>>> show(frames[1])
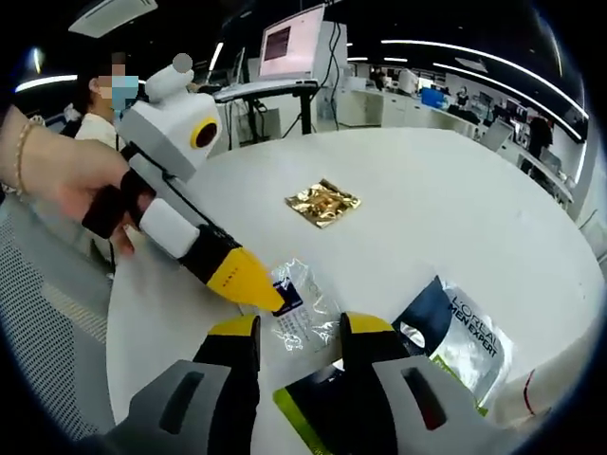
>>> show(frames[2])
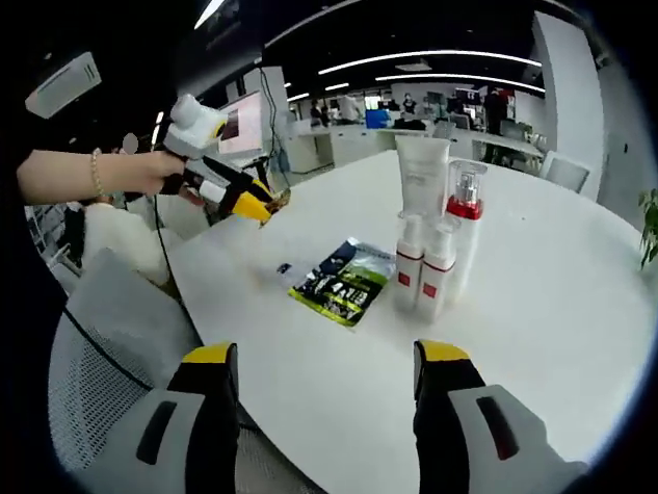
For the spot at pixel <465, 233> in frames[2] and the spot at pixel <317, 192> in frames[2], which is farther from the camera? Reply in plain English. The spot at pixel <317, 192> in frames[2], by depth.
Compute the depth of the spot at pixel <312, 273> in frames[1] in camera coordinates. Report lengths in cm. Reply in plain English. The spot at pixel <312, 273> in frames[1] sits about 15.4 cm away.
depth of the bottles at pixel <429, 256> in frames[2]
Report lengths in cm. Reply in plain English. It's about 19.2 cm away.
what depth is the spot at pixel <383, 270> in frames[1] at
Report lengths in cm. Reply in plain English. Estimated at 15.1 cm.
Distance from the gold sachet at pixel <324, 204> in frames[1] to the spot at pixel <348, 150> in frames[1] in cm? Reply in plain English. That's roughly 19.2 cm.
